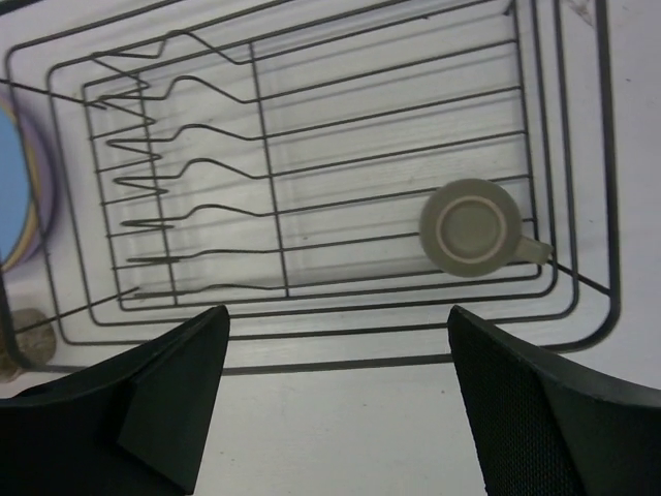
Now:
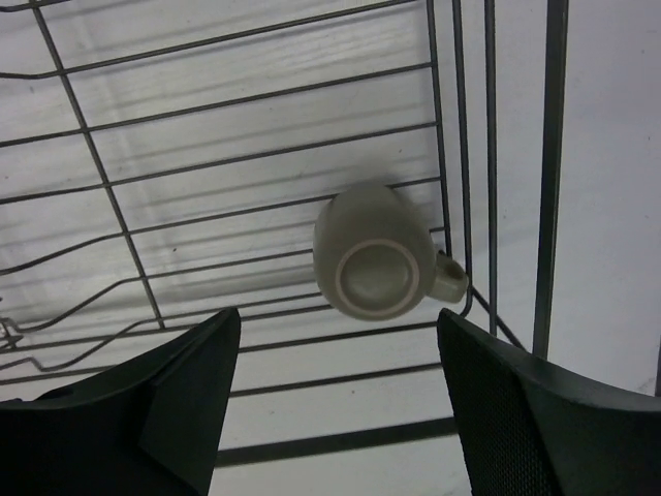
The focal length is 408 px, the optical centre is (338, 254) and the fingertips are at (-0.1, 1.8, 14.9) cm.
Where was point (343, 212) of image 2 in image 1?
[445, 187]
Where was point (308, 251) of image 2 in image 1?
[415, 234]
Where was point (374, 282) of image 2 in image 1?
[468, 234]
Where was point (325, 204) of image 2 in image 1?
[431, 193]
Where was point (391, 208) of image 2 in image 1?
[485, 181]
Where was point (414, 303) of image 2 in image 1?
[504, 255]
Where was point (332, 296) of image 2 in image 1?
[433, 250]
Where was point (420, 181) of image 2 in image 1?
[512, 185]
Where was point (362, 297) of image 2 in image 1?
[457, 246]
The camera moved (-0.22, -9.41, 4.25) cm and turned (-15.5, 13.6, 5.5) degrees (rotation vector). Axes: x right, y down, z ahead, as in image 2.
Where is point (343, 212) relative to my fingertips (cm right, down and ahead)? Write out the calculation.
In image 1: (445, 187)
Lens distortion: small
With the camera's turn undone = (445, 187) rotated by (15.5, -13.6, -5.5) degrees = (337, 63)
Parallax in y = 63 - 212 = -149 px
Pixels from centre = 63 - 254 = -191 px
Depth = (focal length · move down - pixels from centre · move ahead) / parallax = (408 · (-9.41) - (-191) · 4.25) / (-149) = (-3839.28 - (-811.75)) / (-149) = -3027.53 / (-149) = 20.3 cm
Right of the camera = (x - centre x) · depth / focal length = (343 - 338) · 20.3 / 408 = 0.2 cm
Down from the camera = (y - centre y) · depth / focal length = (212 - 254) · 20.3 / 408 = -2.1 cm
From the fingertips = (right, down, depth) - fingertips = (0.2, -2.1, 20.3) - (-0.1, 1.8, 14.9) = (0.3, -3.9, 5.4) cm
Between the fingers? no
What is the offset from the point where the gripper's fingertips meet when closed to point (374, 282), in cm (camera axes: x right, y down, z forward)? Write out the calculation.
In image 1: (468, 234)
Lens distortion: small
With the camera's turn undone = (468, 234) rotated by (15.5, -13.6, -5.5) degrees = (363, 114)
Parallax in y = 114 - 282 = -168 px
Pixels from centre = 114 - 254 = -140 px
Depth = (focal length · move down - pixels from centre · move ahead) / parallax = (408 · (-9.41) - (-140) · 4.25) / (-168) = (-3839.28 - (-595)) / (-168) = -3244.28 / (-168) = 19.3 cm
Right of the camera = (x - centre x) · depth / focal length = (374 - 338) · 19.3 / 408 = 1.7 cm
Down from the camera = (y - centre y) · depth / focal length = (282 - 254) · 19.3 / 408 = 1.3 cm
From the fingertips = (right, down, depth) - fingertips = (1.7, 1.3, 19.3) - (-0.1, 1.8, 14.9) = (1.8, -0.5, 4.4) cm
Between the fingers? no
